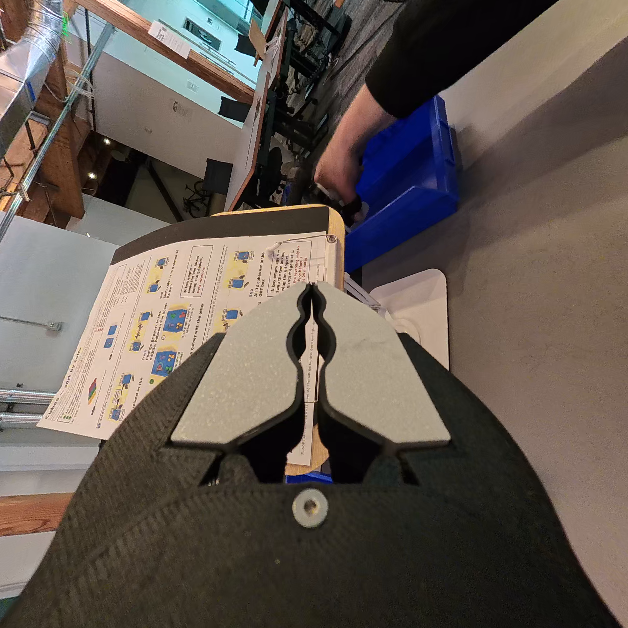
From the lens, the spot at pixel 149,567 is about 1.7 inches away.
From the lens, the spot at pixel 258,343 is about 3.5 inches away.
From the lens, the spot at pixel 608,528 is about 9.2 inches away.
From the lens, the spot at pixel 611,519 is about 9.2 inches away.
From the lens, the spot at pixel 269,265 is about 15.2 inches away.
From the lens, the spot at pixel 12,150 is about 152.0 inches away.
